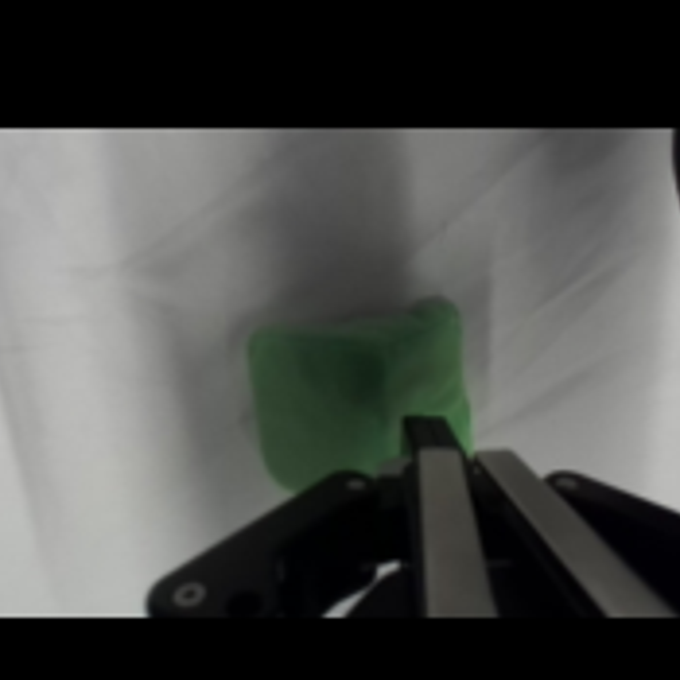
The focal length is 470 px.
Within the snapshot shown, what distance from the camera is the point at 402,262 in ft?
0.706

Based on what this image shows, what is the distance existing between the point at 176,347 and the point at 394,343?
100 millimetres

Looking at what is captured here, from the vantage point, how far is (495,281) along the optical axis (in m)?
0.220

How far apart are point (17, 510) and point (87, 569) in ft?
0.146

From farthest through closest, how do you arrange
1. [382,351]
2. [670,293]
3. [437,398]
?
[670,293] > [437,398] > [382,351]

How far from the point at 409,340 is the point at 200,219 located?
10.3cm

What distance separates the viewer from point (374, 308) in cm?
21.8

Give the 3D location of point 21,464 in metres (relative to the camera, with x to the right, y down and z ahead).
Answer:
(-0.150, 0.059, 0.216)

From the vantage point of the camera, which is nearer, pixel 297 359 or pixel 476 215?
pixel 297 359

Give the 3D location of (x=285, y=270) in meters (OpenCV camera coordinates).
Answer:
(-0.024, -0.031, 0.211)

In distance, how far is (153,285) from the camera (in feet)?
0.682

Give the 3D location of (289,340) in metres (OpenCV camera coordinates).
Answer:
(-0.021, 0.000, 0.193)

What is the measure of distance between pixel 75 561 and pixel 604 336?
0.932 feet

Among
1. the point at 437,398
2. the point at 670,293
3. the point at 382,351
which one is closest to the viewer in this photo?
the point at 382,351

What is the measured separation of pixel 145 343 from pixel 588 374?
0.694 ft

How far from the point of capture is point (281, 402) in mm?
200

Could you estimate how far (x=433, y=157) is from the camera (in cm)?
20.9

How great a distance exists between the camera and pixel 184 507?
0.226m

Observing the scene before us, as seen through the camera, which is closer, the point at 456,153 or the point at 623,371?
the point at 456,153

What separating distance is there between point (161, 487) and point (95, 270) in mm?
106

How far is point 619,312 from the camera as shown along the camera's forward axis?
0.228 metres

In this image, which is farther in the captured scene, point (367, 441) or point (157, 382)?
point (157, 382)

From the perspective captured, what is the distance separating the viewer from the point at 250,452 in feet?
0.736
